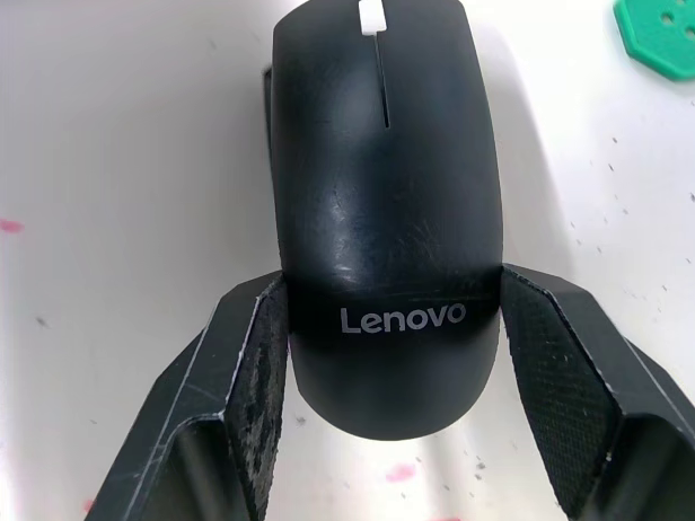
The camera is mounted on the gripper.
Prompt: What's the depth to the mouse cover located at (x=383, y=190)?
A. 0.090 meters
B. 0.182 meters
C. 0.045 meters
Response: A

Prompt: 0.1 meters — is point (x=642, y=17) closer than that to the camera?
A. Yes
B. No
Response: B

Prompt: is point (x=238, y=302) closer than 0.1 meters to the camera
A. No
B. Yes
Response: B

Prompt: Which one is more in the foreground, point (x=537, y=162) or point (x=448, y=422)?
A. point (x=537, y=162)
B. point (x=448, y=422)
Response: B

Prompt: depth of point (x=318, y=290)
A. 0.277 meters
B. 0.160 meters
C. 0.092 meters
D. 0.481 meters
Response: C

